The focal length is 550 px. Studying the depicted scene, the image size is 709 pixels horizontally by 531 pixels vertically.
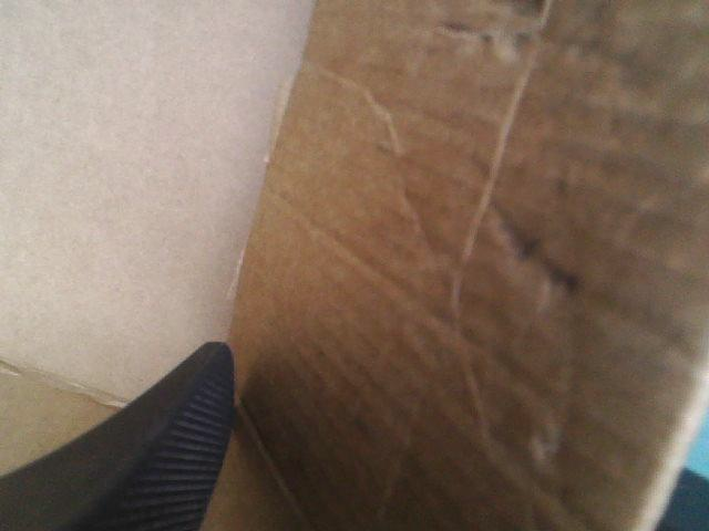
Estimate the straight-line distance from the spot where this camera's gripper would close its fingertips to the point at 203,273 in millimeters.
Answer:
73

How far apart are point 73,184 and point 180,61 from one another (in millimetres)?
51

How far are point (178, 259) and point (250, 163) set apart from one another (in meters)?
0.039

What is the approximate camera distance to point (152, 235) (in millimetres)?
171

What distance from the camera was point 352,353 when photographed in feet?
0.342

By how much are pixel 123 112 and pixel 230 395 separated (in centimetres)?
9.7

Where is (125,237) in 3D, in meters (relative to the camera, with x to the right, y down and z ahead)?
(-0.071, -0.001, 0.173)

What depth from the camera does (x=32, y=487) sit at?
66 millimetres

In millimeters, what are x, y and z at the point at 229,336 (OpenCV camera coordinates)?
(-38, 30, 169)

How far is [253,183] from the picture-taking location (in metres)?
0.165

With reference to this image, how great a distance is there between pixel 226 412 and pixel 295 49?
100 mm

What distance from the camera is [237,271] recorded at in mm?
170

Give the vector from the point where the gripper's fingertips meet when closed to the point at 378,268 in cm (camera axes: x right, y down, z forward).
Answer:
(0.3, -2.7, -2.1)

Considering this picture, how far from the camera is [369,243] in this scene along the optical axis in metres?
0.105

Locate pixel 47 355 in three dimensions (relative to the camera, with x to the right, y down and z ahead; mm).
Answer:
(-101, 38, 183)

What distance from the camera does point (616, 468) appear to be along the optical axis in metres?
0.063

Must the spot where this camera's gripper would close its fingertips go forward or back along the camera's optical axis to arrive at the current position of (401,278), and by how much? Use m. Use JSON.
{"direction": "back", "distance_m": 0.027}

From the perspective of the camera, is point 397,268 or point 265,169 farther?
point 265,169

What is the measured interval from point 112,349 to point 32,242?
0.139 feet

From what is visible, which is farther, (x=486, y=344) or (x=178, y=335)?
(x=178, y=335)

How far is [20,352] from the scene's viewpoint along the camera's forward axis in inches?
7.22

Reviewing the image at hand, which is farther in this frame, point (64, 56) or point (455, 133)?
point (64, 56)

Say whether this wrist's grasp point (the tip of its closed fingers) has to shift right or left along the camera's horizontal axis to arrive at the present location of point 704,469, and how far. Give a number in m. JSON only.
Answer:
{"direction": "right", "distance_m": 0.103}

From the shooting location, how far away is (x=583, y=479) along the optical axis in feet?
0.216
